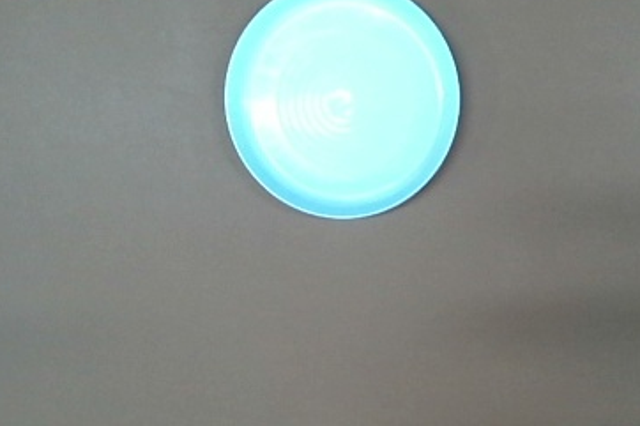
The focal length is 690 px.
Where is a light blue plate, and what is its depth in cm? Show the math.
Pixel: (342, 78)
Edges: (225, 98), (458, 98)
Span in the image = 458 − 225 = 233 px
Actual span ≈ 18.6 cm
Depth = focal length × actual span / span in the image = 690 × 18.6 / 233 = 55.1 cm
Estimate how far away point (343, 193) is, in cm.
56.3
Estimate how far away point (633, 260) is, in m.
0.571
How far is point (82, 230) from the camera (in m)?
0.579
